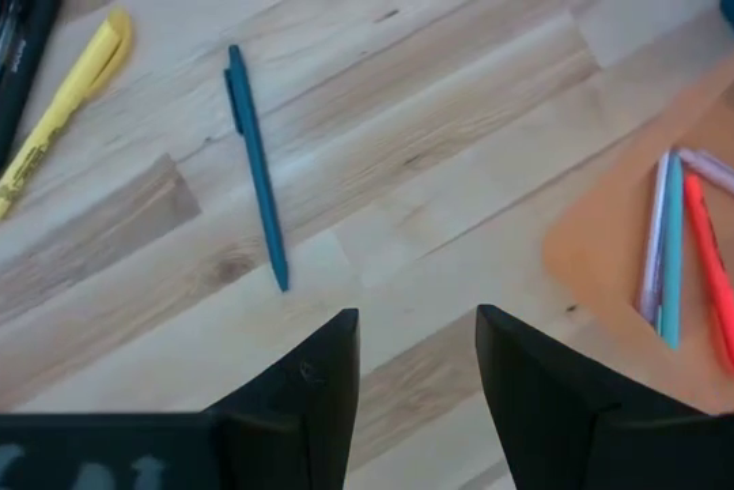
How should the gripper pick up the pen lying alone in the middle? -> Close the jaws gently across the middle of its barrel, lined up with its narrow sides.
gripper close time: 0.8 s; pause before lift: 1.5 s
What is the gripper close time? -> The gripper close time is 0.8 s.
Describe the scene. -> A black two-fingered gripper is above a light wooden surface with pens and markers on it. A dark teal pen lies by itself, with a yellow highlighter and a black item to its left. On the right, several colourful pens are grouped on a flat orange item.
How far should the hand move laterally to line up with the yellow pen at (56, 115)? Measure in cm. -> 18.8 cm to the left
How far in front of the end effector tip, along its axis, is the yellow pen at (56, 115)? Measure in cm. -> ~15.6 cm
Looking through the wrist camera, do I go up or down to face the teal pen at (257, 166) head-on? -> up
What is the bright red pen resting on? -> The orange sheet-like item
